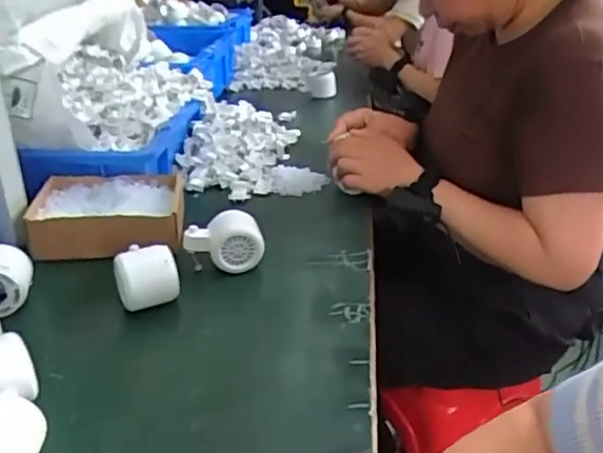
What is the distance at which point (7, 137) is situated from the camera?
72.3 cm

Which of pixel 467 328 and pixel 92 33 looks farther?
pixel 92 33

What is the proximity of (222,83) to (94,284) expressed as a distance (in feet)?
3.396

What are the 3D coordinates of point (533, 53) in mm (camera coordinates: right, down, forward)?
(323, -242, 832)

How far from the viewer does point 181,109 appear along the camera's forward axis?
1.042 meters

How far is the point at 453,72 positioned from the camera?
1.075 metres

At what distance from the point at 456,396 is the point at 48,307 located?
2.131 feet

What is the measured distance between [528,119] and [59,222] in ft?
2.005

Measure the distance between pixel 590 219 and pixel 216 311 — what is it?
0.477m

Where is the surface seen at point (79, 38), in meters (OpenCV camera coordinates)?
(-0.373, -0.316, 1.046)

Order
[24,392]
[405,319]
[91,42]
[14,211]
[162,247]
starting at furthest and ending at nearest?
1. [91,42]
2. [405,319]
3. [14,211]
4. [162,247]
5. [24,392]

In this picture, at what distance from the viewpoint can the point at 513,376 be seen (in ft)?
3.097

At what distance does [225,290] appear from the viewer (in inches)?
26.84

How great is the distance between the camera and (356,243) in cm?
75.1

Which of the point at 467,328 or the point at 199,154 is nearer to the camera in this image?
the point at 467,328

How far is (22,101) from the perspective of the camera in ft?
2.612

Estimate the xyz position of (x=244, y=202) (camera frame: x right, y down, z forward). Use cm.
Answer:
(-8.2, -3.4, 89.3)

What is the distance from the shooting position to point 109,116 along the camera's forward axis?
3.006 ft

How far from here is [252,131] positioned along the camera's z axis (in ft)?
3.601

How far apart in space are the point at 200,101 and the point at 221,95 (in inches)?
22.09

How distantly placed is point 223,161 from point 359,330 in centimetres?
50.0

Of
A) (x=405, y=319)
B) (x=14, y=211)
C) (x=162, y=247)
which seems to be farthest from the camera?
(x=405, y=319)

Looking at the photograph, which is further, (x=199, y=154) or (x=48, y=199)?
(x=199, y=154)
